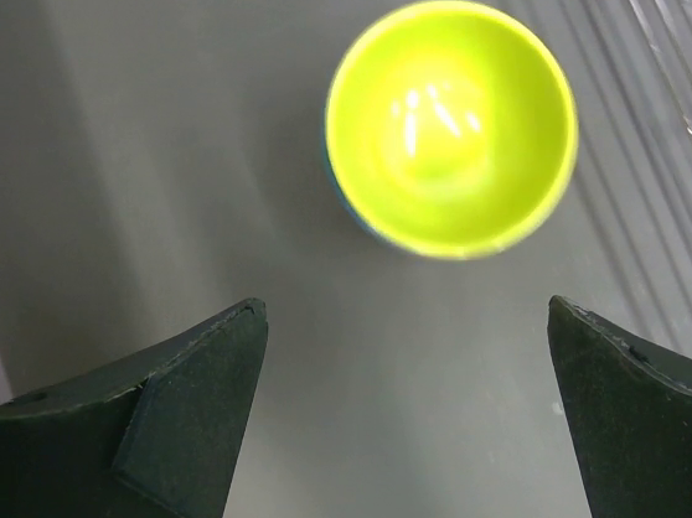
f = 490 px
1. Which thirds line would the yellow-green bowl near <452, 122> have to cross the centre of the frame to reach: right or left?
left
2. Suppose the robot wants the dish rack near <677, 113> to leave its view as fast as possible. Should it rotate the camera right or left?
left
